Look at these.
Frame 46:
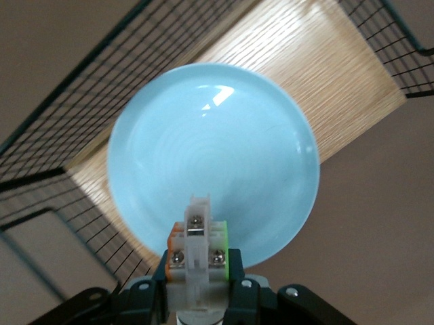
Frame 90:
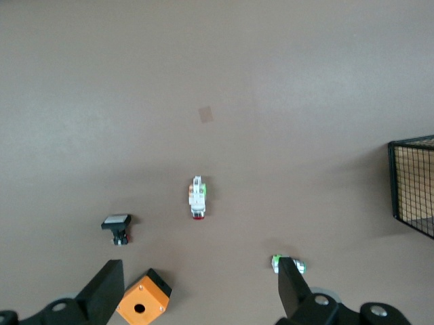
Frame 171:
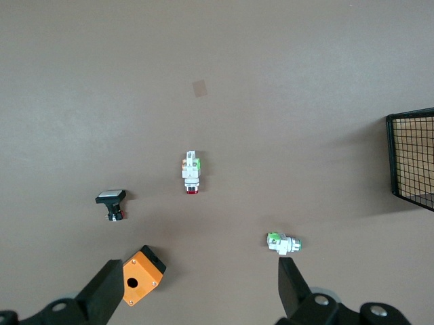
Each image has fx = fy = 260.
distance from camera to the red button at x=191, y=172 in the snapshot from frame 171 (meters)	0.494
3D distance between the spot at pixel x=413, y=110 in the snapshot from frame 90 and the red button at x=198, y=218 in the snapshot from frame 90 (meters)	0.463
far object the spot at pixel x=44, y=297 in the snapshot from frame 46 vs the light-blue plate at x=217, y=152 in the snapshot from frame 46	spot at pixel x=44, y=297 in the snapshot from frame 46
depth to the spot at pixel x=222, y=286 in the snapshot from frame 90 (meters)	0.567
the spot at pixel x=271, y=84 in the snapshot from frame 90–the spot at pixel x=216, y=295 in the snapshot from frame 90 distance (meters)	0.458
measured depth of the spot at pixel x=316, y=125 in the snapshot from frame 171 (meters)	0.505
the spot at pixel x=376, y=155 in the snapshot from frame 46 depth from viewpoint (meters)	0.386
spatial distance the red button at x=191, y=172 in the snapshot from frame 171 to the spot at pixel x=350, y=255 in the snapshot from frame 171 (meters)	0.371
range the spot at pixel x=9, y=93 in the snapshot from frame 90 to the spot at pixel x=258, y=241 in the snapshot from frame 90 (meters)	0.579
